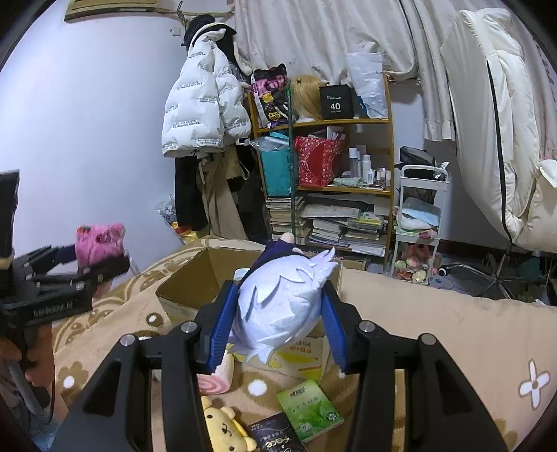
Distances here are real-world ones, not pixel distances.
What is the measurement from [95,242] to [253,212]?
1.20 meters

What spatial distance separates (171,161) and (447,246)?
183.9 centimetres

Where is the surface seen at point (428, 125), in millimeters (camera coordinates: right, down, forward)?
(709, -496, 734)

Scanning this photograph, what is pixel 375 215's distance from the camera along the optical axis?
3.338 ft

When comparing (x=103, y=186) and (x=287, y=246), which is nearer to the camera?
(x=287, y=246)

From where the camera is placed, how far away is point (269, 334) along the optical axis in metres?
0.10

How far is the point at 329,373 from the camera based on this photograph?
0.814 ft

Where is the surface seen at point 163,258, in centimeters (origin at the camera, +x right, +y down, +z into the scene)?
(-37.4, 9.3, 63.5)

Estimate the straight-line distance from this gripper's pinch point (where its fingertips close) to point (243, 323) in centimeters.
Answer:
3.4

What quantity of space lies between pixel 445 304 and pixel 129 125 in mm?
1593

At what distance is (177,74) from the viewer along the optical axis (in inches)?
43.31

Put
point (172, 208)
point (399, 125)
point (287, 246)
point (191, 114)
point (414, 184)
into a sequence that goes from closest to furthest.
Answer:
point (287, 246), point (414, 184), point (191, 114), point (399, 125), point (172, 208)

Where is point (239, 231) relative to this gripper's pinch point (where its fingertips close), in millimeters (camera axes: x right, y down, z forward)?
(-228, -33, 1146)

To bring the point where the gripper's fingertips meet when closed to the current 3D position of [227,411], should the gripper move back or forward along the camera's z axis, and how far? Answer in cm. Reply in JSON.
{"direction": "forward", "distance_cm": 6.1}

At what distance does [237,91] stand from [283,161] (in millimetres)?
446

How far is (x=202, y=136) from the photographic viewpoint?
84.6cm

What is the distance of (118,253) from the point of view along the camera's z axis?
0.15 m

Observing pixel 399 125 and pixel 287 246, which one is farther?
pixel 399 125

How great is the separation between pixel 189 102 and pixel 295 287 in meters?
1.02

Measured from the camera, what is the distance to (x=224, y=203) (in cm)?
123.4

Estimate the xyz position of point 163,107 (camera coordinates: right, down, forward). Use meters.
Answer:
(-0.755, -0.815, 1.108)

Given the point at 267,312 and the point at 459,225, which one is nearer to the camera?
the point at 267,312

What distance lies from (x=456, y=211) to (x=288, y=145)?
1.02 meters

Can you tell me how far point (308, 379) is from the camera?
8.82 inches

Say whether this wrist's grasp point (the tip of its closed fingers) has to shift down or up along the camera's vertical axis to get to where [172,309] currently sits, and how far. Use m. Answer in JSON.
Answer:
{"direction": "down", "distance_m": 0.079}

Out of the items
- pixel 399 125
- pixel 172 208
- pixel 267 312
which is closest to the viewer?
pixel 267 312

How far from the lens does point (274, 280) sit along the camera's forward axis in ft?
0.34
